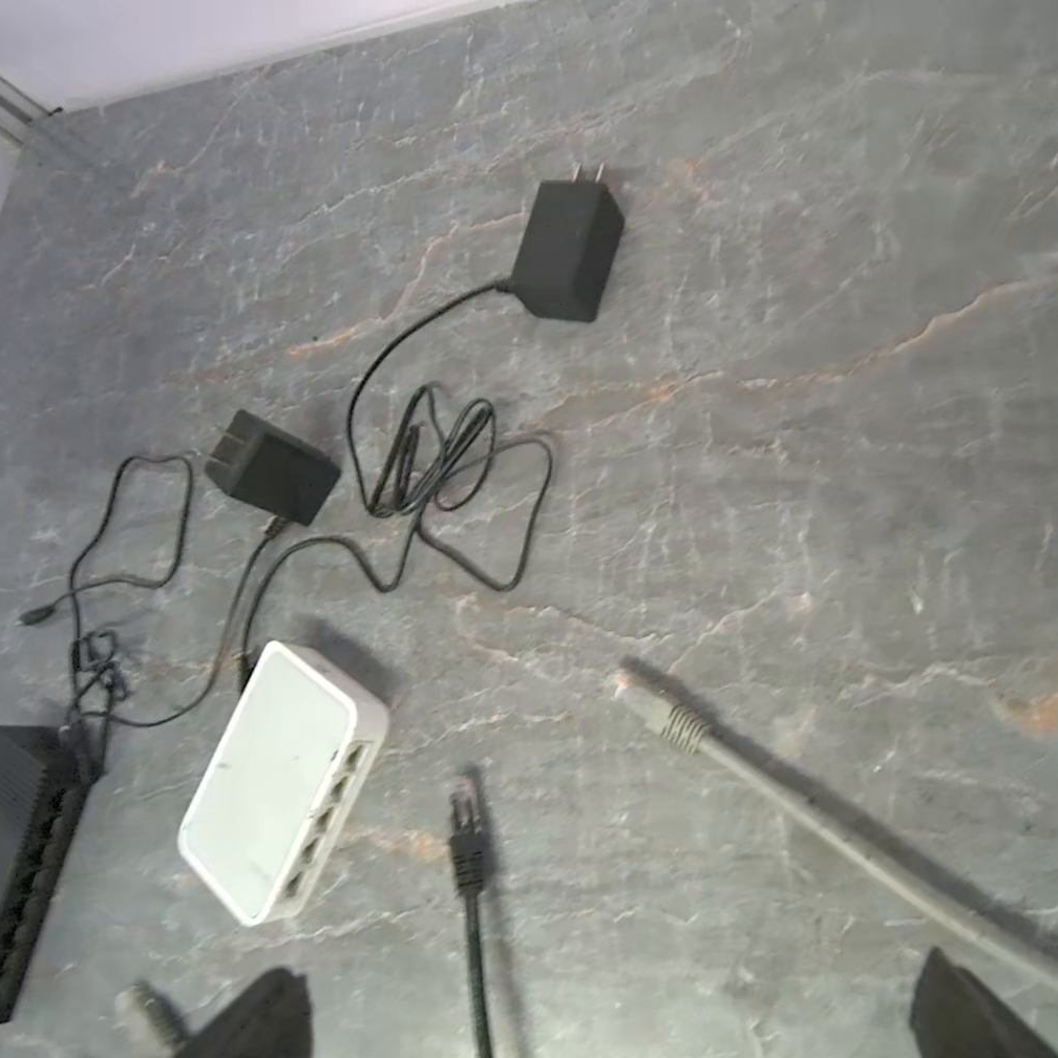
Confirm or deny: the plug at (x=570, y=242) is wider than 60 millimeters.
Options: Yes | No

No

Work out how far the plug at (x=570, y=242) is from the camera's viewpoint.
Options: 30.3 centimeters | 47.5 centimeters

30.3 centimeters

